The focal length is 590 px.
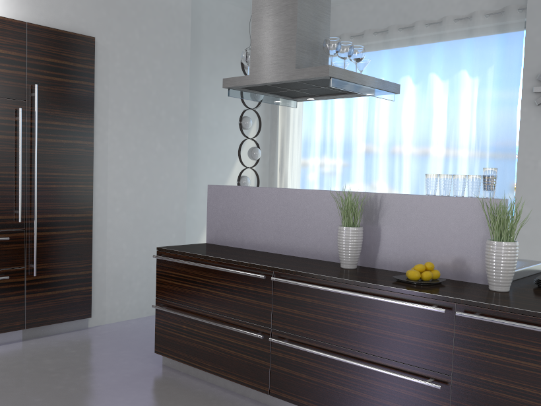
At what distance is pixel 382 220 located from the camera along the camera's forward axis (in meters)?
3.45

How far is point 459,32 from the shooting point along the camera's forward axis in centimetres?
622

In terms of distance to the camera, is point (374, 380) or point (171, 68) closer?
point (374, 380)

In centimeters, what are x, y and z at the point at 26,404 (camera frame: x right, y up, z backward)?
(-143, -118, -337)

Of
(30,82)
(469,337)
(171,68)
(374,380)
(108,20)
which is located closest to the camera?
(469,337)

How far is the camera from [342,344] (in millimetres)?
3078

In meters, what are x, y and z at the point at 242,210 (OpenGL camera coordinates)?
(-0.20, -0.06, -4.21)

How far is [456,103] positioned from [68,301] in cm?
433

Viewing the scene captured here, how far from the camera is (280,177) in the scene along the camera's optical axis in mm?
7797

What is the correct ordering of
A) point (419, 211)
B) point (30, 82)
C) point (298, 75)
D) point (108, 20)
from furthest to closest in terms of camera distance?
point (108, 20) → point (30, 82) → point (298, 75) → point (419, 211)

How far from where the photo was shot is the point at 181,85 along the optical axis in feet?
18.8

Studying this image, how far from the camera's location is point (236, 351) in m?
3.60

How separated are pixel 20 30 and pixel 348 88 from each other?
253cm

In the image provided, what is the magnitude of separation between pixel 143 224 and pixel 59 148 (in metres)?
1.12

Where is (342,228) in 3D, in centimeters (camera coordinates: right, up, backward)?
(42, -15, -341)

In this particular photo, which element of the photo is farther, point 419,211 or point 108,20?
point 108,20

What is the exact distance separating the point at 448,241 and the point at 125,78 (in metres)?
3.34

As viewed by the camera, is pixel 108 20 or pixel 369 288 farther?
pixel 108 20

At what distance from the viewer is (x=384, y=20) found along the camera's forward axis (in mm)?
6865

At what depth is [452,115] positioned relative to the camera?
20.5ft

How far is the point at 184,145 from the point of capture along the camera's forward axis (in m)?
5.80

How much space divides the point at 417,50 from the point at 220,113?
8.04 ft

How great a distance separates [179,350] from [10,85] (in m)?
2.37
